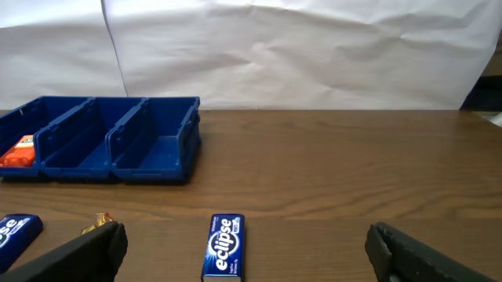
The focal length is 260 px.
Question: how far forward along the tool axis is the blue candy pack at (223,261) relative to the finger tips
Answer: 89 millimetres.

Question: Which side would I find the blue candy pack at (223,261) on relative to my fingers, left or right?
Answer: Left.

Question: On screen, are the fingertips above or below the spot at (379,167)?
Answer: Below.

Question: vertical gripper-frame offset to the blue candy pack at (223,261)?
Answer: 142 millimetres down.

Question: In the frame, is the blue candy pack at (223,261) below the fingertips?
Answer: Yes.

